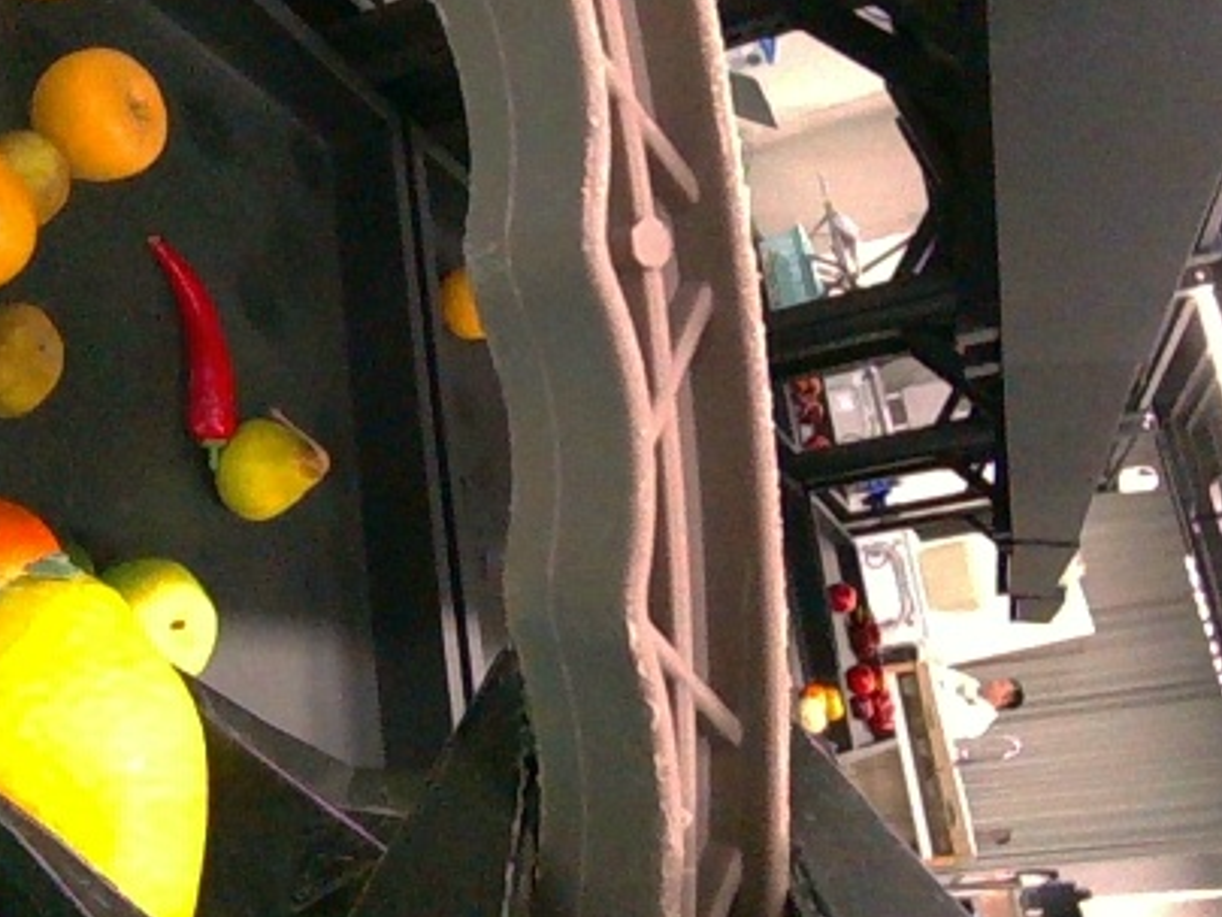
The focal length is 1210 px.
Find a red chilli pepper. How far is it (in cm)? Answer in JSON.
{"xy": [192, 340], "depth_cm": 84.3}
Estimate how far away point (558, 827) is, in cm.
7.0
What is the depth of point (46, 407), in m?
0.704
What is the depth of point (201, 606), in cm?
69.5
